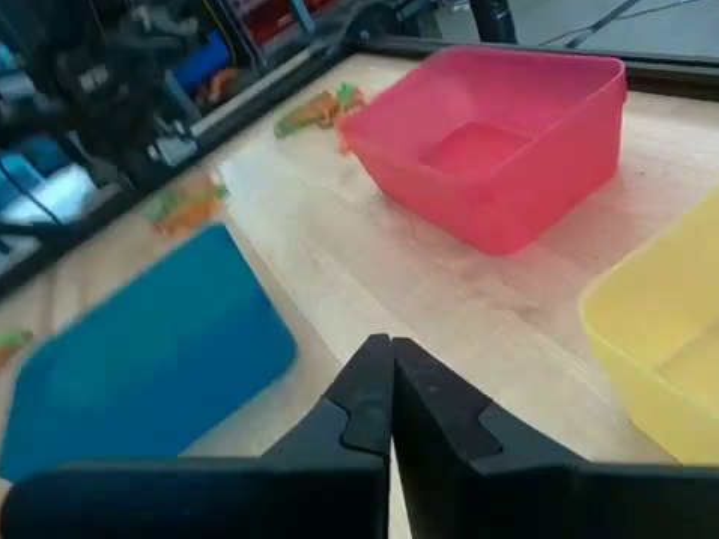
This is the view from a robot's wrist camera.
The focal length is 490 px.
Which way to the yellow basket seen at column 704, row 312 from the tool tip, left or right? Right
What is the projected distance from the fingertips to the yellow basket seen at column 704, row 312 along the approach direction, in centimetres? Around 10.0 cm
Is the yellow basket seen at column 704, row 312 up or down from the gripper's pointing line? Down
